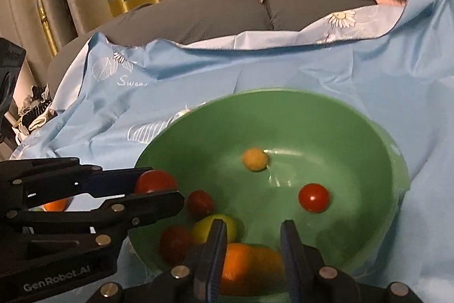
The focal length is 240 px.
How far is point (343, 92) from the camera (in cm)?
36.1
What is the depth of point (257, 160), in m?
0.253
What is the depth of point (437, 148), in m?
0.229
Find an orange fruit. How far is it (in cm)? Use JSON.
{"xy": [252, 270], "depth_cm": 15.0}
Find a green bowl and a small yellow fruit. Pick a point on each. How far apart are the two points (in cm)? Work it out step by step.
Green bowl: at (315, 138), depth ≈ 23.8 cm
Small yellow fruit: at (254, 159), depth ≈ 25.3 cm
Offset across the image ≈ 6.6 cm
Depth offset = 25.3 - 23.8 = 1.5 cm
Distance = √(offset across the image² + depth offset²) = √(6.6² + 1.5²) = 6.8 cm
